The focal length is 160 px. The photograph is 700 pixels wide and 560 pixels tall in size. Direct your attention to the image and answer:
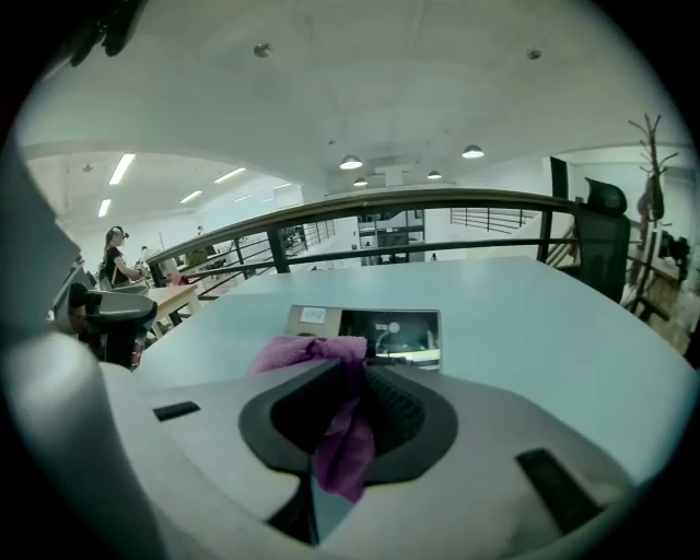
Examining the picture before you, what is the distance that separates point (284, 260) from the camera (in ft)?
2.529

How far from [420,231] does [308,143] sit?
18.683 ft

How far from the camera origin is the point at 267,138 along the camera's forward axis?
2.285 metres

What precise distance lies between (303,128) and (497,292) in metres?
4.174

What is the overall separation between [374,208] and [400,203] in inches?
4.11

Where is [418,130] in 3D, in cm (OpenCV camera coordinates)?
(161.3, -354.6, 307.0)

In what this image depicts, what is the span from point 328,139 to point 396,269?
427.6 cm

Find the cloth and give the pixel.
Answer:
(348,443)

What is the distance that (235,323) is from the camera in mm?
345

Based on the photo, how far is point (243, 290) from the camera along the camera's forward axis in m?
0.551

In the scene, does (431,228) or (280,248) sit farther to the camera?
(431,228)

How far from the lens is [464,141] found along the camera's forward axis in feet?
10.215

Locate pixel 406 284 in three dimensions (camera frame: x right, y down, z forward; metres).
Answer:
(0.150, 0.022, 0.441)

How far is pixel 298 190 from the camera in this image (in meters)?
4.563

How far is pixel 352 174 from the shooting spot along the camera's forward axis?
5.263 meters

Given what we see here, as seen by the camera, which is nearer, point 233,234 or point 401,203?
point 401,203

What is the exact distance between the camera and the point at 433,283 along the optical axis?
0.421 m

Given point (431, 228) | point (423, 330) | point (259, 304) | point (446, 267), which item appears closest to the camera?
point (423, 330)
